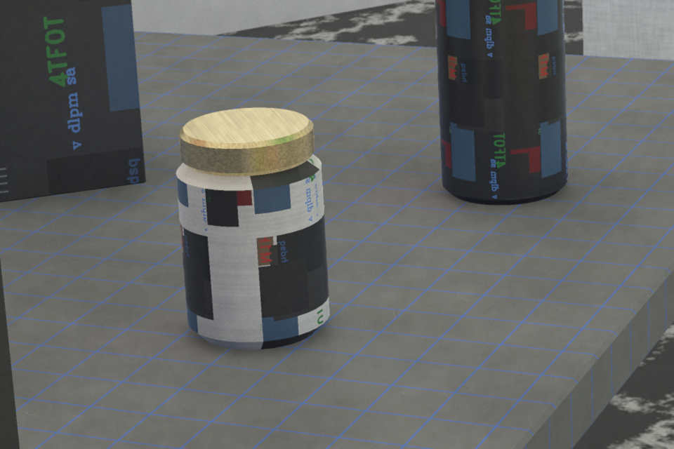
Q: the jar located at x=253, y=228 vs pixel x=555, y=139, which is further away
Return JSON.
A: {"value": "pixel x=555, y=139"}
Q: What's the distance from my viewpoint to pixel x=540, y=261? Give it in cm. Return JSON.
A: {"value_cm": 115.7}
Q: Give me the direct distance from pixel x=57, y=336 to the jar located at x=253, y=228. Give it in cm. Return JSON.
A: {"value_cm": 11.6}
